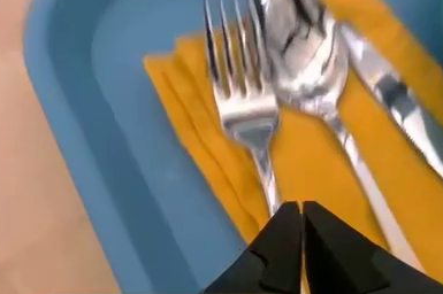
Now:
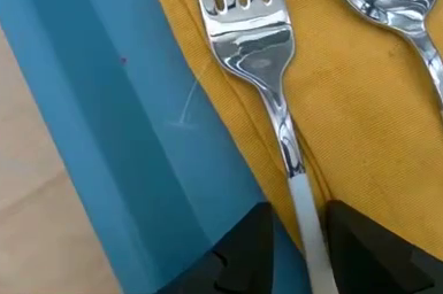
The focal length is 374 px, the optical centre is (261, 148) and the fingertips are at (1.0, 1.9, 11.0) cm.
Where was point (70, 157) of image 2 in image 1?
[90, 200]
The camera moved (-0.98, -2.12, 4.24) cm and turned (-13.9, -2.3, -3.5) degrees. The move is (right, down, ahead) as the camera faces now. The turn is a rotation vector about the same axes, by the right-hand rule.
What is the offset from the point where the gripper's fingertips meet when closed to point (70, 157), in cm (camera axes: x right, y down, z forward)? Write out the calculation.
Same point in image 1: (90, 200)
Lens distortion: small
With the camera's turn undone = (90, 200) rotated by (13.9, 2.3, 3.5) degrees = (108, 99)
Parallax in y = 99 − 157 = -58 px
Pixels from centre = 99 − 148 = -49 px
Depth = (focal length × move down − pixels from centre × move ahead) ÷ parallax = (374 × (-2.12) − (-49) × 4.24) ÷ (-58) = (-792.88 − (-207.76)) ÷ (-58) = -585.12 ÷ (-58) = 10.1 cm
Right of the camera = (x − centre x) × depth ÷ focal length = (70 − 261) × 10.1 ÷ 374 = -5.2 cm
Down from the camera = (y − centre y) × depth ÷ focal length = (157 − 148) × 10.1 ÷ 374 = 0.2 cm
From the fingertips = (right, down, depth) − fingertips = (-5.2, 0.2, 10.1) − (1.0, 1.9, 11.0) = (-6.2, -1.7, -0.9) cm
If I closed now, would that point be between the fingertips? no
